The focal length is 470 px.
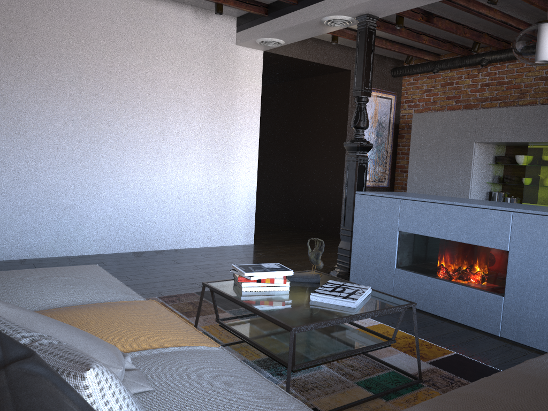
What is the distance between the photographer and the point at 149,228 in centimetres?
525

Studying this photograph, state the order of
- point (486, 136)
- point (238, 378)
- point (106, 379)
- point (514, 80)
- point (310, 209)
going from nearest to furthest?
point (106, 379) < point (238, 378) < point (486, 136) < point (514, 80) < point (310, 209)

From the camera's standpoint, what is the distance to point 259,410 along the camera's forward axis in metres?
1.23

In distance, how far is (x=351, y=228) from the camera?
14.3 ft

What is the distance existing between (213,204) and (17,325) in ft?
15.6

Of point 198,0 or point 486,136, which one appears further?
point 486,136

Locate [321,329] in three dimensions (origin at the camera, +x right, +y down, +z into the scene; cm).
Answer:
(25, 63, 246)

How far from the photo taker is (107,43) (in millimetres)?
4789

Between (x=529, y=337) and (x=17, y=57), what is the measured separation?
4.69 meters

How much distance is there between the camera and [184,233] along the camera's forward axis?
217 inches

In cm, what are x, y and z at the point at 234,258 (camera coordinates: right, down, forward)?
(-43, 54, 513)

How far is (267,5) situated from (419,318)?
3.57 meters

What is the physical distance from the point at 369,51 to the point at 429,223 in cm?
174

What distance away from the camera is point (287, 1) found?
4.59 metres

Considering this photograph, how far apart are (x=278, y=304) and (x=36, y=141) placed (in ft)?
11.3

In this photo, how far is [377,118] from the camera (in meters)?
7.07

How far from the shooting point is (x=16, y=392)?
62 cm

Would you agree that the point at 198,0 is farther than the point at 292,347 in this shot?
Yes

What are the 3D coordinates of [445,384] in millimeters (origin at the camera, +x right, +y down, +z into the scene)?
(840, 862, 2324)

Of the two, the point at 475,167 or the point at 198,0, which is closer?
the point at 198,0

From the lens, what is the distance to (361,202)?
401cm

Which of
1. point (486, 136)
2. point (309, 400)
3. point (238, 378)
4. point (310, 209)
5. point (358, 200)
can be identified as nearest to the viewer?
point (238, 378)

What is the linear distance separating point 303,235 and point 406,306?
4.81 metres
